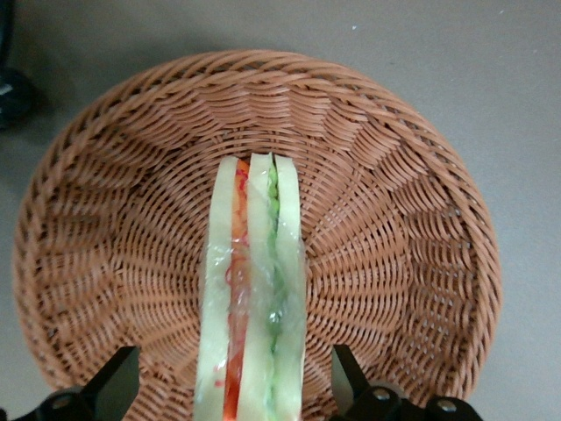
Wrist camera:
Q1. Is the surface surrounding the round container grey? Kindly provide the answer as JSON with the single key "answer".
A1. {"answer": "yes"}

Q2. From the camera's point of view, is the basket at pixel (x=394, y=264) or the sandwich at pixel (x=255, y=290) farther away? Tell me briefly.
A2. The basket is the more distant one.

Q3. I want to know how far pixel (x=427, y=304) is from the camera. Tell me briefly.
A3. Approximately 0.233 meters.

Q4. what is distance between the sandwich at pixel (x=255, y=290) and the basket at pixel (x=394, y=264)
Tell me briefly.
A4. My estimate is 0.110 meters.

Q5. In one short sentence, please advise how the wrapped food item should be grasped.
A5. Grip it gently across its narrow sides so that the soft layers are not crushed.

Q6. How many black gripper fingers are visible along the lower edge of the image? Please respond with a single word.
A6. Two

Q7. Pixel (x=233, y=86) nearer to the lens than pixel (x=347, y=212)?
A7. Yes

